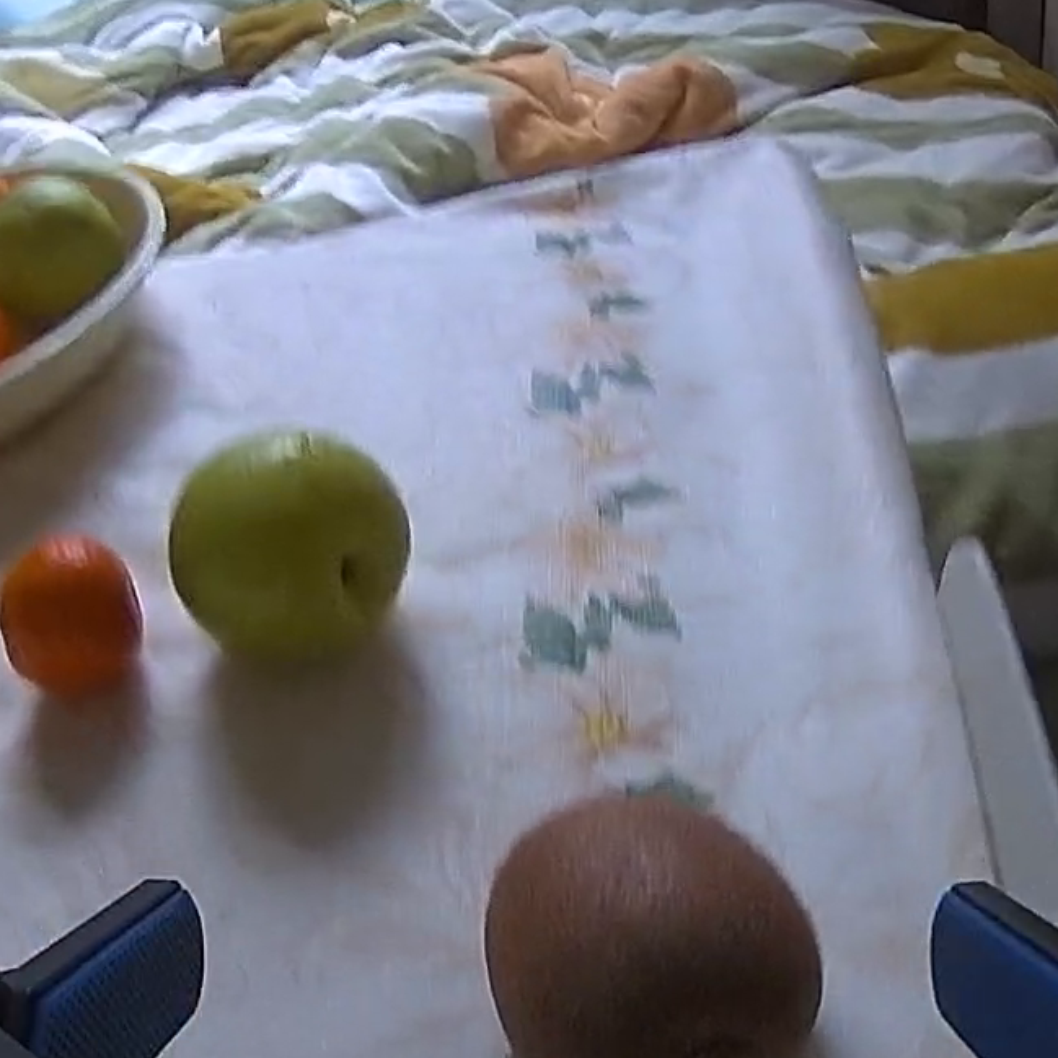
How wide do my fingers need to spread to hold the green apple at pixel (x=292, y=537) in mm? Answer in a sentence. To grasp the green apple at pixel (x=292, y=537), the gripper must open about 53 mm.
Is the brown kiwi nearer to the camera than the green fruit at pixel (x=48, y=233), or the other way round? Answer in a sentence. Comparing the green fruit at pixel (x=48, y=233) with the brown kiwi, the nearer to the camera is the brown kiwi.
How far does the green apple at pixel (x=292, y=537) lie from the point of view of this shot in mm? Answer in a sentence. From the lens, the green apple at pixel (x=292, y=537) is about 245 mm away.
